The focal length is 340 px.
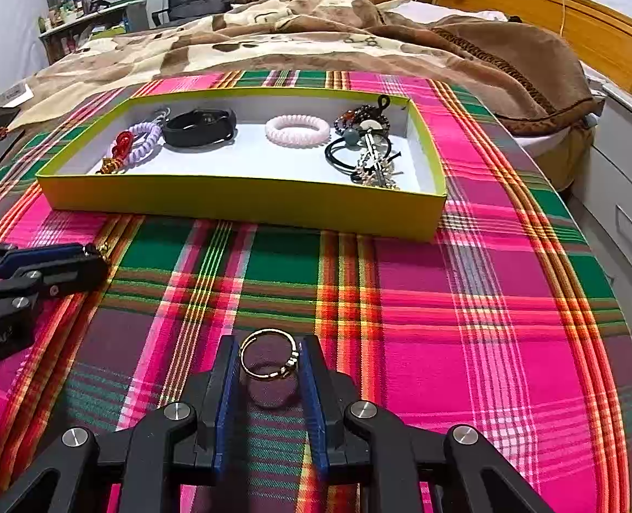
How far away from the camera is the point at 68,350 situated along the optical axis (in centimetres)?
13.0

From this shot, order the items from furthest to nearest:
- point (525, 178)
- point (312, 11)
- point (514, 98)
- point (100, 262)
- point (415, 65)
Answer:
point (312, 11) > point (415, 65) > point (514, 98) > point (525, 178) > point (100, 262)

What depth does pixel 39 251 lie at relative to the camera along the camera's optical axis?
13.5 centimetres

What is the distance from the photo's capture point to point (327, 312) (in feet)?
0.512

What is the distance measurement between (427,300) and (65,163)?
0.284 m

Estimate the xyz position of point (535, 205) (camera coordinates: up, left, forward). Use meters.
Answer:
(0.041, -0.177, 0.225)

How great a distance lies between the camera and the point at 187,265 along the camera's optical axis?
0.566ft

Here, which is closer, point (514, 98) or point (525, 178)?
point (525, 178)

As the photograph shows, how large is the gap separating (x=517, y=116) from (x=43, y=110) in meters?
1.058

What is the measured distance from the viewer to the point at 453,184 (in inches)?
9.29

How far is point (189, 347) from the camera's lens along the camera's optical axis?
0.457ft

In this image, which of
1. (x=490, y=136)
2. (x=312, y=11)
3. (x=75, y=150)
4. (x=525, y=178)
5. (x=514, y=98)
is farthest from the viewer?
(x=312, y=11)

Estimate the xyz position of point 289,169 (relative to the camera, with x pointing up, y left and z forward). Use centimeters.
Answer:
(6.2, 1.8, 23.4)

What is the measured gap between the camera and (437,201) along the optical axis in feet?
0.554

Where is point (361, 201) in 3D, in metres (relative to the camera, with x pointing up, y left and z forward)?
(0.029, -0.024, 0.175)

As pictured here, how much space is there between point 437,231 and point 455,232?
0.013 metres

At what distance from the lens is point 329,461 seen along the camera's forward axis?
0.220ft

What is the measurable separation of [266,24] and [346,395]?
1205mm

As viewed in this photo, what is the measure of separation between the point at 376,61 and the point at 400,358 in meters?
0.719

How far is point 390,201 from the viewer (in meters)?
0.173

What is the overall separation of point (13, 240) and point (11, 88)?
862mm

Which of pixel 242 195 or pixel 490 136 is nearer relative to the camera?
pixel 242 195

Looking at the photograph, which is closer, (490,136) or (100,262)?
(100,262)
